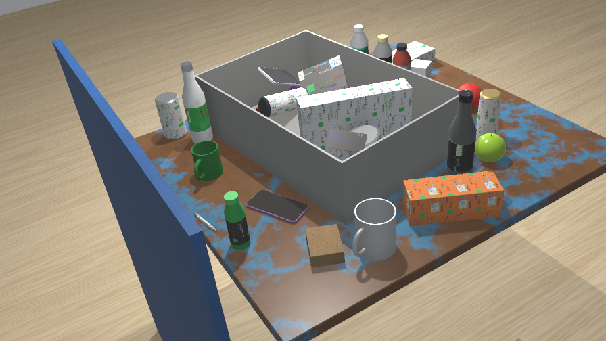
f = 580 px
Prompt: The can near 170,115: less than 3.9 m from camera?
a) Yes
b) No
Response: a

Prompt: How far is the phone near 277,206 from me, looking through this camera?
a) 1.36 m
b) 2.11 m
Response: a

Prompt: How far off is pixel 377,133 from the phone near 277,206?
a) 0.16 m
b) 0.29 m
c) 0.09 m
Response: b

Prompt: From where this photo was taken, how far away is the box near 452,198?
a) 2.65 m
b) 1.24 m
Response: b

Prompt: Report the point-to-point distance between the box near 452,198 and the can near 170,115.
a) 0.32 m
b) 1.28 m
c) 0.81 m
d) 0.51 m
Response: c

Prompt: Camera-to-pixel 98,93 range?
a) 1.19 m
b) 2.00 m
Response: a

Prompt: Tell me: pixel 346,82 or pixel 143,221, which is nearer the camera?
a) pixel 143,221
b) pixel 346,82
Response: a

Prompt: Please compare pixel 270,139 and pixel 603,254 and say which is nearer to the camera.
a) pixel 270,139
b) pixel 603,254
Response: a

